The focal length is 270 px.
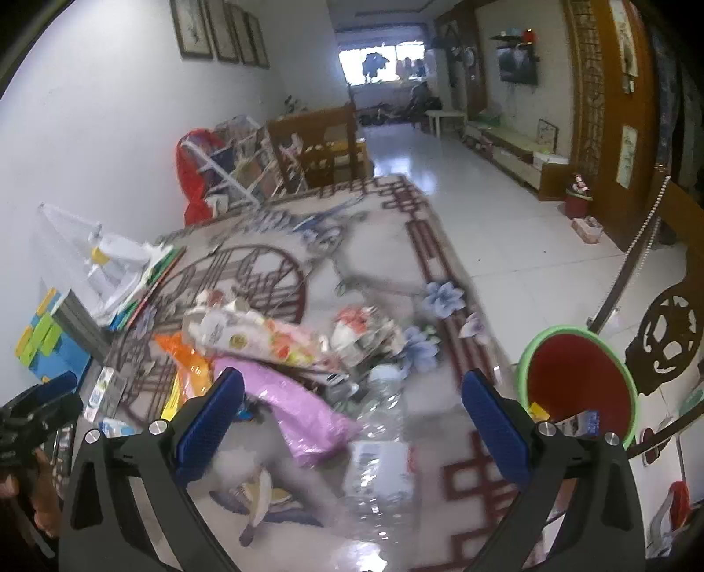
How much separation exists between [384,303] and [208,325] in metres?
0.234

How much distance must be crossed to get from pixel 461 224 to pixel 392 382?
5.954 ft

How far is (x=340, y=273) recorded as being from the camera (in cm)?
43.0

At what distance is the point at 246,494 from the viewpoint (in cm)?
21.0

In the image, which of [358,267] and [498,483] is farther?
[358,267]

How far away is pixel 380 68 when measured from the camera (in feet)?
11.930

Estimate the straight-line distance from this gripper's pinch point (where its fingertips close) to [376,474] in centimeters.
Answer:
10.2

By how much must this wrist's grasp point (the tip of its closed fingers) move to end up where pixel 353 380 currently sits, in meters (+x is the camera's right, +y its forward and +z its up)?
(0.000, 0.164, -0.057)

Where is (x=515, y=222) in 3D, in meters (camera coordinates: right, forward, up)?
(1.227, 1.710, 0.551)

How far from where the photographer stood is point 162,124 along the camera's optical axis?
2.566ft

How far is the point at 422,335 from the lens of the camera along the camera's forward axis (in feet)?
1.045

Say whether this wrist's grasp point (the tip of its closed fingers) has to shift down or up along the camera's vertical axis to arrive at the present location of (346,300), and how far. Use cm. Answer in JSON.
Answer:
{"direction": "up", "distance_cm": 3.1}

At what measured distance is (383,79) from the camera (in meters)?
3.804

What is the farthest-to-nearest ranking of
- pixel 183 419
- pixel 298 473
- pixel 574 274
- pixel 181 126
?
pixel 574 274, pixel 181 126, pixel 298 473, pixel 183 419

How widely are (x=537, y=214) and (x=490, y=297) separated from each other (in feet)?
3.739

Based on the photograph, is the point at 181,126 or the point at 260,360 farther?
the point at 181,126

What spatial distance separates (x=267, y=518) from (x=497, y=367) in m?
0.292

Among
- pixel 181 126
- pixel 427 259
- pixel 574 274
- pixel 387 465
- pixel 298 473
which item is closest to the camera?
pixel 387 465

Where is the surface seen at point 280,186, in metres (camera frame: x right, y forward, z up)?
(-0.436, 1.516, 0.668)

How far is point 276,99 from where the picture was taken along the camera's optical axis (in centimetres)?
243.0

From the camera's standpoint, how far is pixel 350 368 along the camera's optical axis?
0.303 m

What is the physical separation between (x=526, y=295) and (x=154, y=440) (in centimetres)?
154.3

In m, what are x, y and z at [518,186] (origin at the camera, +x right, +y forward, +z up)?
(1.634, 2.130, 1.074)

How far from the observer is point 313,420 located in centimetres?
22.3

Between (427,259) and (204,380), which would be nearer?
(204,380)

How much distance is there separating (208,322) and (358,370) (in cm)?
16.3

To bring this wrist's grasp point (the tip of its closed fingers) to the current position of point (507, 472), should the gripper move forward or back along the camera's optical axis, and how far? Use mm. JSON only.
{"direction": "back", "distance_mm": 70}
